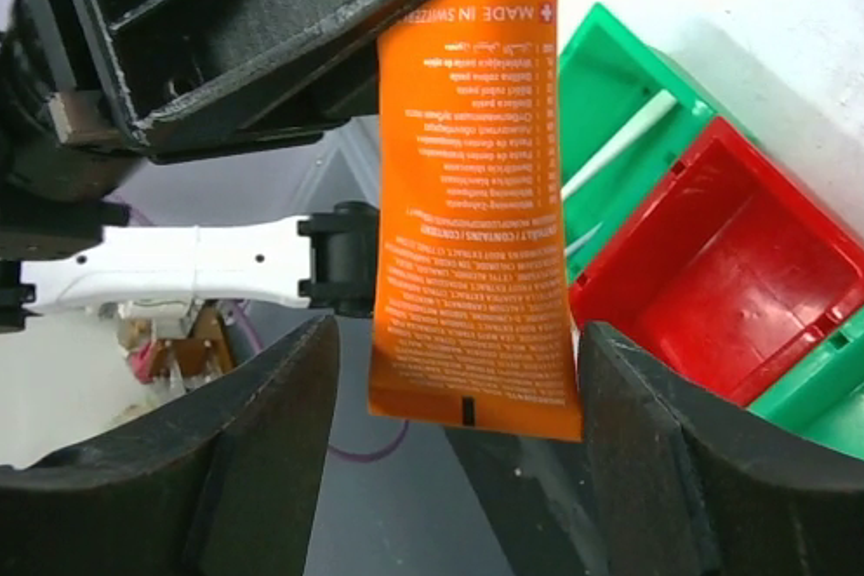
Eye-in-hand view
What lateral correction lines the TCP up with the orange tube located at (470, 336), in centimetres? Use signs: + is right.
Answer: 0.3
